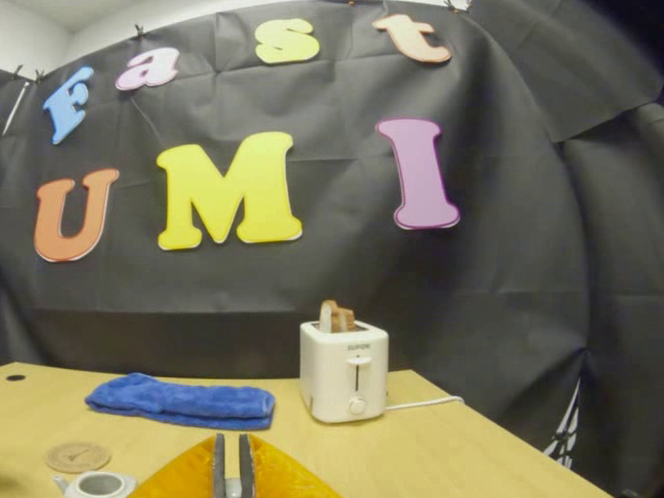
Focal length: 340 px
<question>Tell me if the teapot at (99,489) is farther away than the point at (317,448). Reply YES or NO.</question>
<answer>NO</answer>
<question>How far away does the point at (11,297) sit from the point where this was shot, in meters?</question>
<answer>0.655m</answer>
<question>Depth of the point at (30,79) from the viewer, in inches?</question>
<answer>34.7in</answer>
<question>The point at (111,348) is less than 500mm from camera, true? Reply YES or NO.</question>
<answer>NO</answer>
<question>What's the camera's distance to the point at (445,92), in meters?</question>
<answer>0.771m</answer>
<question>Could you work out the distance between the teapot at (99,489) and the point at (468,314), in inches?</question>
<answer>29.0in</answer>
